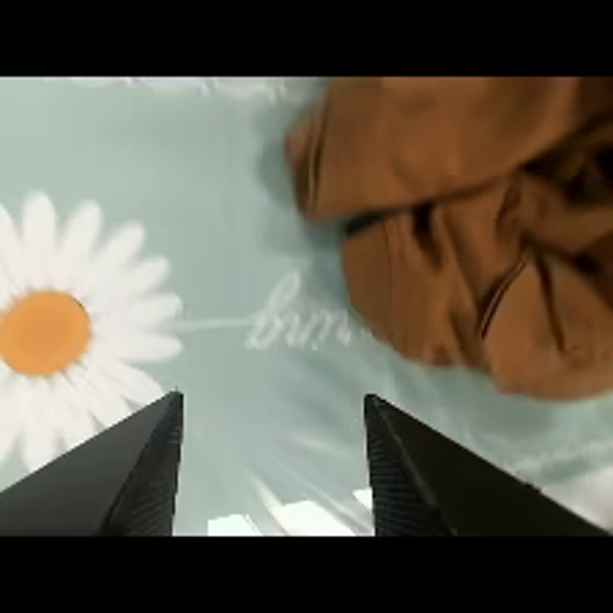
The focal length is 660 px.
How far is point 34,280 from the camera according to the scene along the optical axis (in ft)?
0.884

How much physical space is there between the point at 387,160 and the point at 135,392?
15.7cm

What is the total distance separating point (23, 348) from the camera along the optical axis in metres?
0.269

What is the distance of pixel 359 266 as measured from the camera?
32.8 centimetres

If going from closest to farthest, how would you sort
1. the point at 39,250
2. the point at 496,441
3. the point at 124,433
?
the point at 124,433
the point at 39,250
the point at 496,441

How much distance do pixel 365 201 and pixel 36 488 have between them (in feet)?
0.854

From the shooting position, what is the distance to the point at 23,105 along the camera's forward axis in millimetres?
263

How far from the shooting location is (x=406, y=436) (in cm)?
9.5

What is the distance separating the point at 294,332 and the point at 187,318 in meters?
0.058

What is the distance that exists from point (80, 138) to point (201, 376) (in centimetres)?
11.8

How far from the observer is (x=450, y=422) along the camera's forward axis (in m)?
0.392

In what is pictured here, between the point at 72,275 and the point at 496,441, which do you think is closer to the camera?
the point at 72,275

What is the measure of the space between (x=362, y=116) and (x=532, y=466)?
265mm

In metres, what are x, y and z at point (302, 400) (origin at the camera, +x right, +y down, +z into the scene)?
(0.009, 0.043, 0.339)

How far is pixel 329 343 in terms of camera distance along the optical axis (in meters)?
0.343

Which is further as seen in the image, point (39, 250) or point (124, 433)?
point (39, 250)

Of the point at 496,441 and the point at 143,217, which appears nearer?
the point at 143,217

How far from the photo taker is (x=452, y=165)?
0.310 meters

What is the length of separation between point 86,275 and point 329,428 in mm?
151

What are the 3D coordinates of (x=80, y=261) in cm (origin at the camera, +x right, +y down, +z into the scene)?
(-8.7, -2.4, 27.8)

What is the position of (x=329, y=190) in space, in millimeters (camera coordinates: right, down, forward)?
(21, -60, 312)

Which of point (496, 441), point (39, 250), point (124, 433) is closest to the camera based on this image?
point (124, 433)

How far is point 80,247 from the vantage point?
0.278 metres
